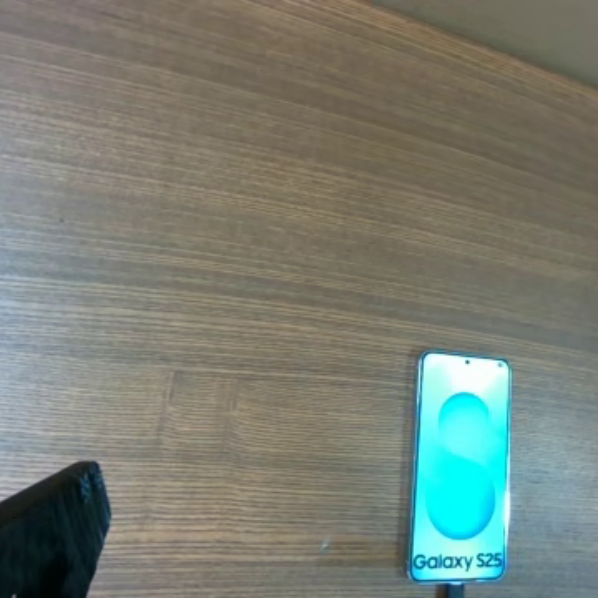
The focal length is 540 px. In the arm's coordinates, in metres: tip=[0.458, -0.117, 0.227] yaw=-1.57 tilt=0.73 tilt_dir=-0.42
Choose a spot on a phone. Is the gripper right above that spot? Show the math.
Phone: pixel (459, 529)
Spot straight below the gripper: (227, 432)
Error right in the image ≈ 0.150 m
Error up in the image ≈ -0.061 m
Image right, in the arm's axes = (cos(yaw), sin(yaw)) = (cos(-1.57), sin(-1.57)) = (0.001, -1.000)
Image up, in the arm's axes = (-sin(yaw), cos(yaw)) = (1.000, 0.001)
Move = error right * image right + error up * image up = 0.150 * (0.001, -1.000) + (-0.061) * (1.000, 0.001) = (-0.061, -0.150) m
New position = tip + move = (0.458, -0.117) + (-0.061, -0.150) = (0.397, -0.267) m
Length of the move = sqrt((-0.061)^2 + (-0.150)^2) = 0.162 m
Lined up (within 0.02 m)? 0.162 >= 0.02, so no
